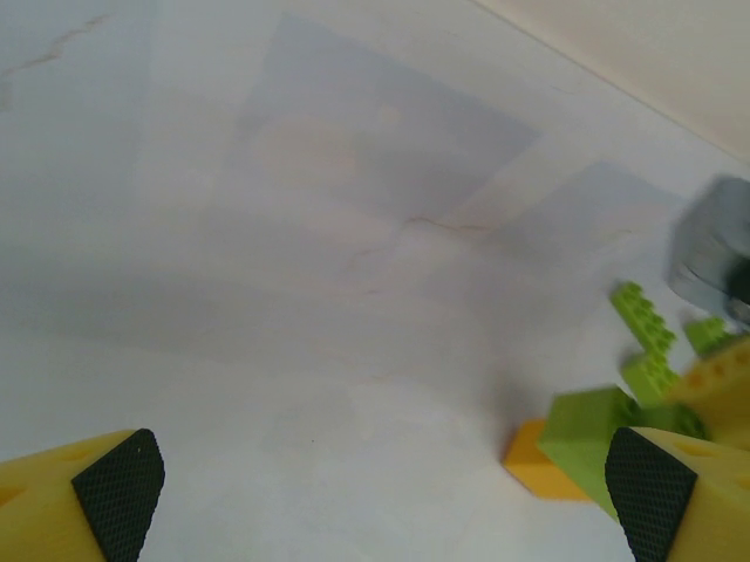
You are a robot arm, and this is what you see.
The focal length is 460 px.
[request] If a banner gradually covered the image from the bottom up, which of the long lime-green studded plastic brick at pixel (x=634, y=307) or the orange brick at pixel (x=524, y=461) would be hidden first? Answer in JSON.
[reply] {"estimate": "the orange brick"}
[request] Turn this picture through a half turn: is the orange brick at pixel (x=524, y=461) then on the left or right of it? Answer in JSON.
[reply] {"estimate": "left"}
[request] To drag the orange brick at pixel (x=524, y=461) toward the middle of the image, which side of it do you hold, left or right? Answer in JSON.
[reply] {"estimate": "left"}
